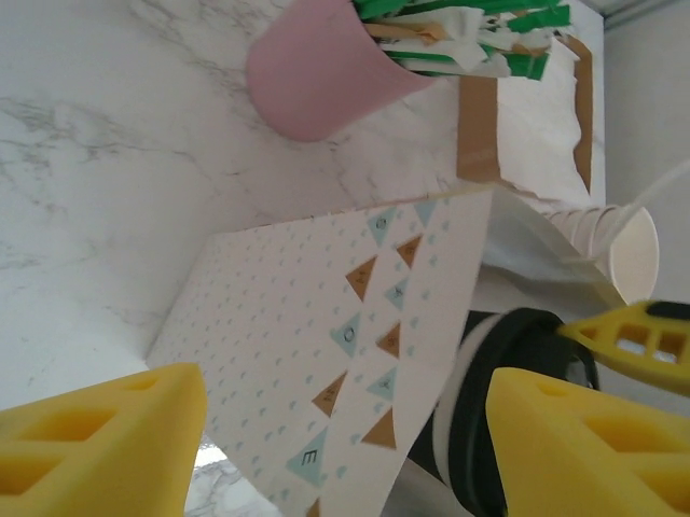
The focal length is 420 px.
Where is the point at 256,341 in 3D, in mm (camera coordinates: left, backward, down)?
(40, -195, 39)

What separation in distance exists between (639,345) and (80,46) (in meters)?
0.376

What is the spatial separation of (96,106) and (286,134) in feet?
0.489

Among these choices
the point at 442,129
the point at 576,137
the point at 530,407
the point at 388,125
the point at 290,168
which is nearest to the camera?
the point at 530,407

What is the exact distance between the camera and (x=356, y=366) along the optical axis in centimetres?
14.0

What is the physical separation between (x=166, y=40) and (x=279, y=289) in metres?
0.249

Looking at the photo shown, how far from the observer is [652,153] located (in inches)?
28.21

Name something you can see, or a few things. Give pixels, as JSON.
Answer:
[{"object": "takeout coffee", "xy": [478, 405]}]

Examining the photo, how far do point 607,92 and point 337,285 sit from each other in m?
0.850

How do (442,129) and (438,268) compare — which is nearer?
(438,268)

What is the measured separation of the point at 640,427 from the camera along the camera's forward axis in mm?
68

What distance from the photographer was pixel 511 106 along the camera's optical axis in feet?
1.633

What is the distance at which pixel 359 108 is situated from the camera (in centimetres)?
31.4

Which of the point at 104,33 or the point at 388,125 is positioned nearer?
the point at 104,33

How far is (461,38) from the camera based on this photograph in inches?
7.70

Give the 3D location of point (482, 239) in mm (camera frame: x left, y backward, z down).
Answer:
(-41, -123, -5)

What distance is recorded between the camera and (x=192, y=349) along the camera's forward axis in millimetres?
246

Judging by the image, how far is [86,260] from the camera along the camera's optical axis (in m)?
0.296
